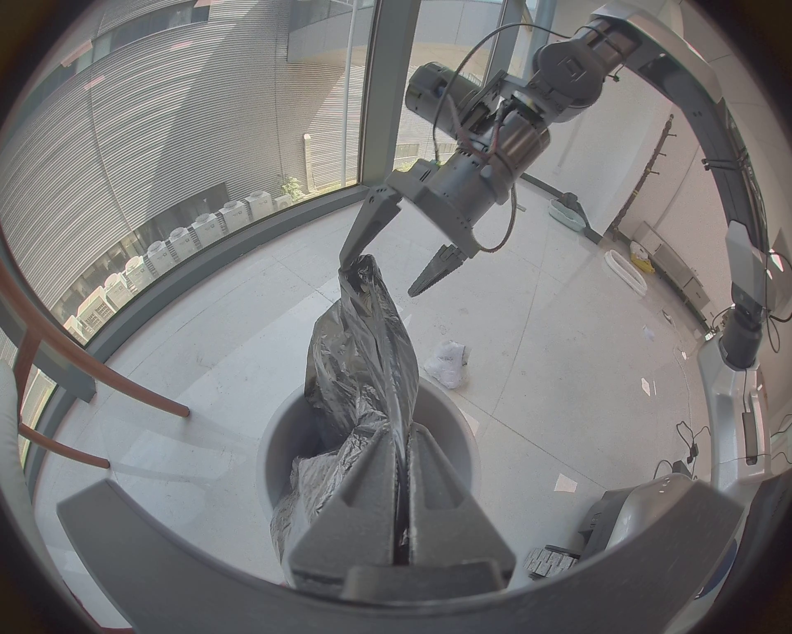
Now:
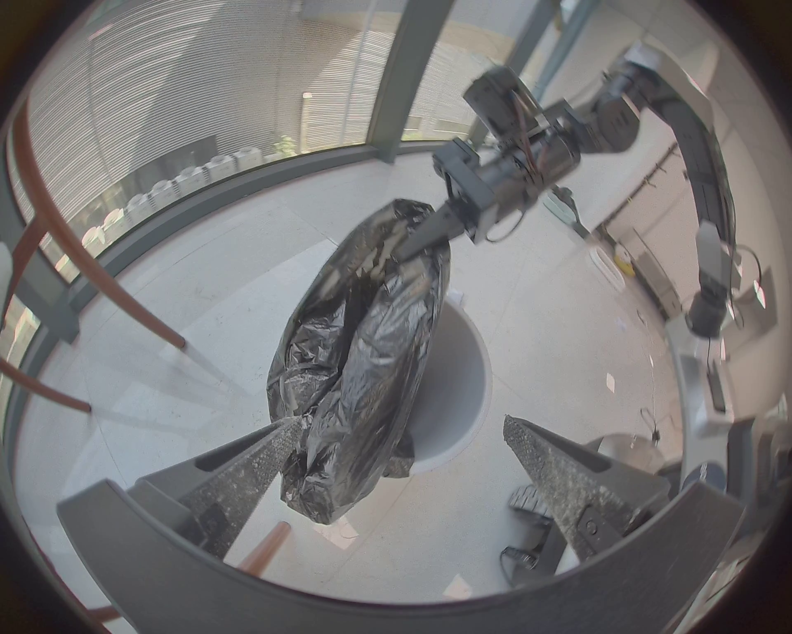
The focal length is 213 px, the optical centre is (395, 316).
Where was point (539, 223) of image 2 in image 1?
[547, 236]
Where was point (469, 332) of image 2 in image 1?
[456, 422]
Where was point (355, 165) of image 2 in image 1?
[349, 208]
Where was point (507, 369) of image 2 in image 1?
[524, 416]
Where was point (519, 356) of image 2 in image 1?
[537, 398]
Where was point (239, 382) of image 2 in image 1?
[241, 451]
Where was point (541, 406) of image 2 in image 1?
[565, 451]
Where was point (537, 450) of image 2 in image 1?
on the gripper
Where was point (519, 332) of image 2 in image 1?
[536, 370]
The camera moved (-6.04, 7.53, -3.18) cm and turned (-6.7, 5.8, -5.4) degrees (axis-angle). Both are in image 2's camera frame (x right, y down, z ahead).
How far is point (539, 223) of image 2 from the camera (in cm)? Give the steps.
Same point in image 1: (547, 236)
Lens distortion: too large to triangulate
Estimated depth ≈ 115.3 cm
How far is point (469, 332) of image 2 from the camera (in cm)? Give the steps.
Same point in image 1: (456, 422)
Lens distortion: too large to triangulate
Estimated depth ≈ 26.4 cm
